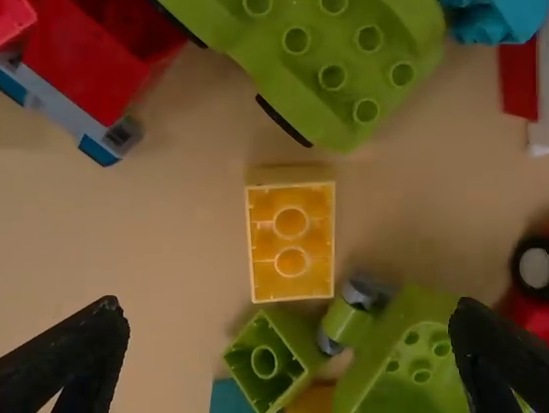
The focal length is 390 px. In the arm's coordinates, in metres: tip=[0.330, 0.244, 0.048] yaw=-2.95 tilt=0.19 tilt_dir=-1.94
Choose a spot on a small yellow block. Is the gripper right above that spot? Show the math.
Small yellow block: at (292, 244)
Where the gripper would land: (272, 230)
Error right in the image ≈ 0.007 m
Error up in the image ≈ -0.006 m
Image right, in the arm's axes = (cos(yaw), sin(yaw)) = (cos(-2.95), sin(-2.95)) = (-0.982, -0.190)
Image up, in the arm's axes = (-sin(yaw), cos(yaw)) = (0.190, -0.982)
Move = error right · image right + error up · image up = 0.007 · (-0.982, -0.190) + (-0.006) · (0.190, -0.982) = (-0.008, 0.005) m
New position = tip + move = (0.330, 0.244) + (-0.008, 0.005) = (0.322, 0.249) m
Length of the move = √((-0.008)² + 0.005²) = 0.009 m
Lined up (within 0.02 m)? 0.009 < 0.02, so yes
